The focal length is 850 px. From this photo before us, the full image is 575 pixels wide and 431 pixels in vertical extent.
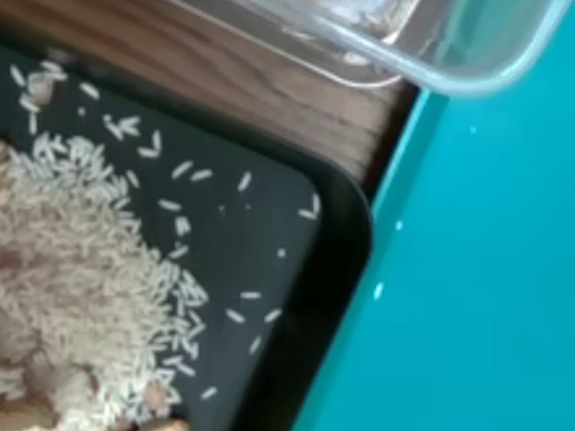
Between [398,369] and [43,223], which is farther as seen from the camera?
[398,369]

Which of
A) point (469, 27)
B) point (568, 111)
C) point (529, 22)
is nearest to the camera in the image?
point (529, 22)

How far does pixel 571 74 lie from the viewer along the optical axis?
288 millimetres

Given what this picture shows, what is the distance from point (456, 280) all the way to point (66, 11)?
0.16 metres

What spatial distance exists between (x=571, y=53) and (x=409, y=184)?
0.243 ft

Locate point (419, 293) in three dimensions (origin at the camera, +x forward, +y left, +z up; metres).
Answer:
(0.299, -0.047, -0.028)

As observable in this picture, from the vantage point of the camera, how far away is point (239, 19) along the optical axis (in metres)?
0.28

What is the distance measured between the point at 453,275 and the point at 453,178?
35 millimetres

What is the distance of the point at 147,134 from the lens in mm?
280

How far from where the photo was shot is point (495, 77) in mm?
183

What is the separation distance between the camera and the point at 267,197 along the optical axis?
0.29 metres

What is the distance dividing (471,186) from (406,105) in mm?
37

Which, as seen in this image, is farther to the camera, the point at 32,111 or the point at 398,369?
the point at 398,369

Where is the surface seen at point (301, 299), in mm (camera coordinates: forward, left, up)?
(295, -6, -28)

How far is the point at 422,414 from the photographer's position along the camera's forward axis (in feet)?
1.01

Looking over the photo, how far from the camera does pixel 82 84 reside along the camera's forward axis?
27.6 cm

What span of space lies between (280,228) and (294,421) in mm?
65

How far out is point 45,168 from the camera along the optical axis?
0.28 metres

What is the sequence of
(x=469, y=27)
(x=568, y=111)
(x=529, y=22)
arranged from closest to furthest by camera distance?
(x=529, y=22), (x=469, y=27), (x=568, y=111)

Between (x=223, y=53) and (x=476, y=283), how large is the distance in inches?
4.68

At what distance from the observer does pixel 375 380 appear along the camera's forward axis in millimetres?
304

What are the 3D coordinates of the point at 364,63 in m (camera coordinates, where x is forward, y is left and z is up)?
(0.282, -0.026, 0.051)

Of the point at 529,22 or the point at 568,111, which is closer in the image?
the point at 529,22
